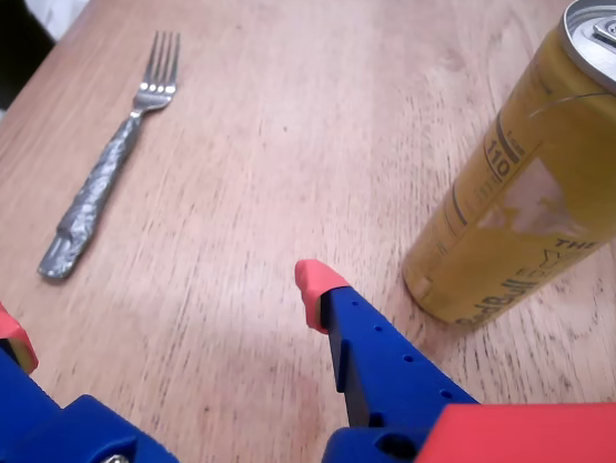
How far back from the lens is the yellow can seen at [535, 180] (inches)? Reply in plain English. The yellow can seen at [535, 180] is at a depth of 6.2 inches.
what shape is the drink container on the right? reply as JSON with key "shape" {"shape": "cylinder"}
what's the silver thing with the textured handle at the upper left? It's a metal fork.
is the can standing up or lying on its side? The can is standing upright on the table.
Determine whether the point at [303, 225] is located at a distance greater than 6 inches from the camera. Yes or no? Yes
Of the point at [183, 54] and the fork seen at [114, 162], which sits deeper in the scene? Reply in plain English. Of the point at [183, 54] and the fork seen at [114, 162], the one sitting further away is the point at [183, 54].
